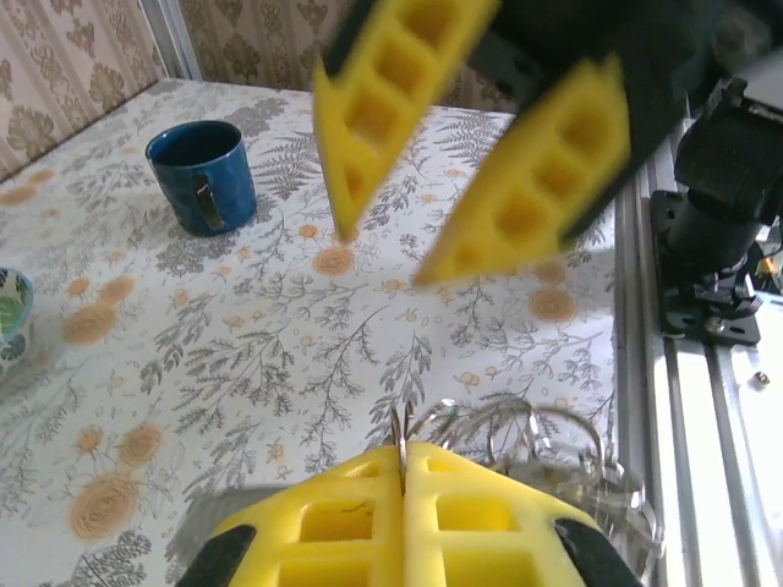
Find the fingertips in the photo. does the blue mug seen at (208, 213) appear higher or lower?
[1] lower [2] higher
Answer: [2]
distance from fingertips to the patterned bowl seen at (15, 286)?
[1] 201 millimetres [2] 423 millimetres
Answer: [2]
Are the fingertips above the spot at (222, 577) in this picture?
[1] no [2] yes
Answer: [2]
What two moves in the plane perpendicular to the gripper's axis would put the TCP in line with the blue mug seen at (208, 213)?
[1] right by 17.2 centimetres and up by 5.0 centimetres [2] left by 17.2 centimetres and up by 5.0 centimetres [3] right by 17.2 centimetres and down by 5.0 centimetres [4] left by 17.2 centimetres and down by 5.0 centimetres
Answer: [4]
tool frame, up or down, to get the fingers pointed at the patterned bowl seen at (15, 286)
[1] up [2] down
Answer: [2]
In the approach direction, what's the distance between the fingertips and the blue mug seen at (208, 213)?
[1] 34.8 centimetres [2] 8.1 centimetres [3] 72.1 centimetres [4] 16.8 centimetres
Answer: [1]
